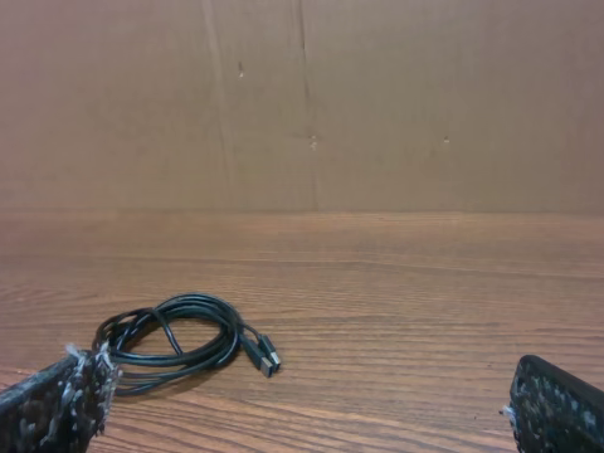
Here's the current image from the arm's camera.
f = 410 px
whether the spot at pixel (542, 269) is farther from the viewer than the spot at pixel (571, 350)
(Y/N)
Y
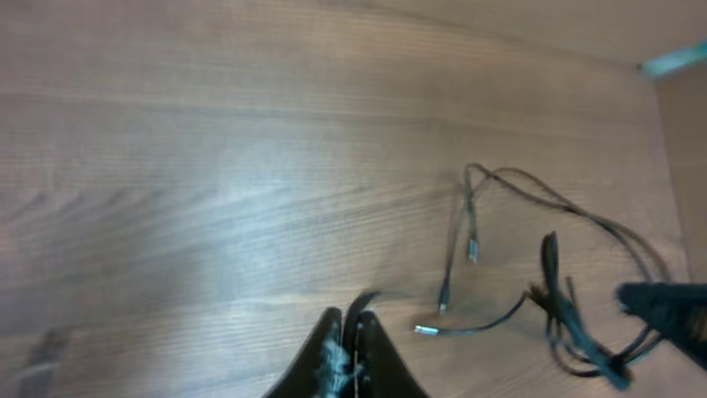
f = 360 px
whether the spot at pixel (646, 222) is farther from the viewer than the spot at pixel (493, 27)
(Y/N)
Y
